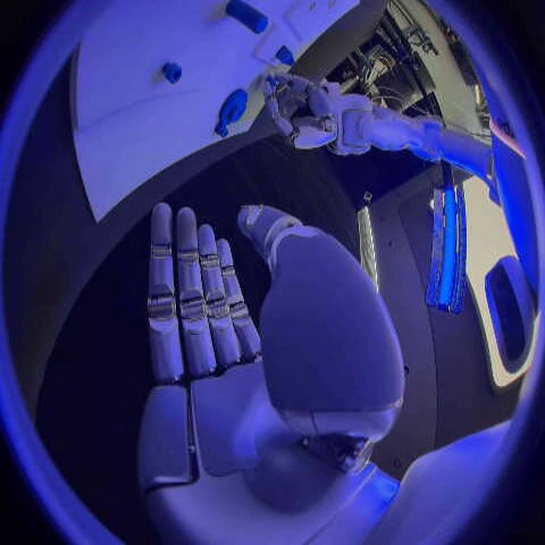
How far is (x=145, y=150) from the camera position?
0.411ft

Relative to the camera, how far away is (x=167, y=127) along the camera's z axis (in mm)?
131

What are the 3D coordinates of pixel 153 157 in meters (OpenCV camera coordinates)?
(-0.150, -0.121, 0.147)

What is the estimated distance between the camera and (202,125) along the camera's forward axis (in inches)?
7.42

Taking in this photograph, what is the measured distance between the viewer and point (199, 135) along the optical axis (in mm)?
202

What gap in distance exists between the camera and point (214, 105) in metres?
0.169

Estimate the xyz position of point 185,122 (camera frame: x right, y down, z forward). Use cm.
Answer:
(-11.1, -16.2, 15.1)

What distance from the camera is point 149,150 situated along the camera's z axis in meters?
0.130

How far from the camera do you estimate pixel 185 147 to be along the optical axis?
194mm

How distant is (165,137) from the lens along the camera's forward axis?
0.460 feet

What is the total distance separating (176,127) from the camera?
145 mm
